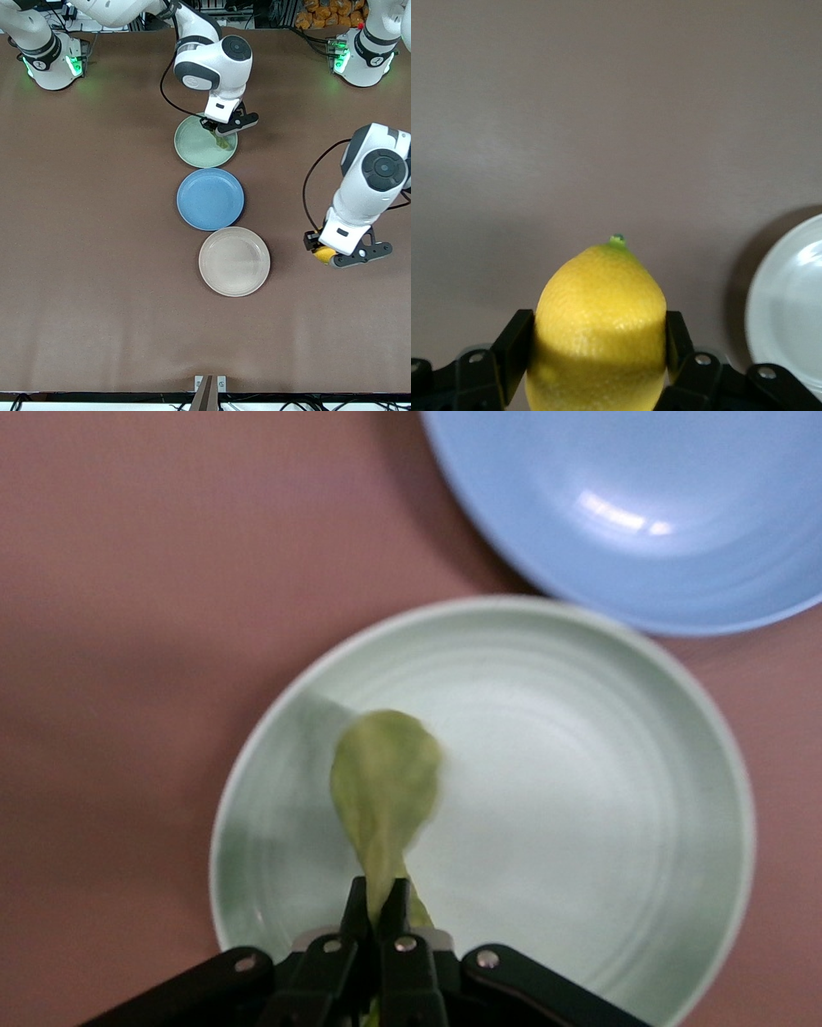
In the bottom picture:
Q1. Longest visible extent of the leaf near <382, 783> (meters)?
A1. 0.066 m.

Q2. Edge to edge, how wide is the leaf near <382, 783> (meters)?
A2. 0.029 m.

Q3. Depth of the leaf near <382, 783> from the viewer (meters)?
A3. 0.154 m.

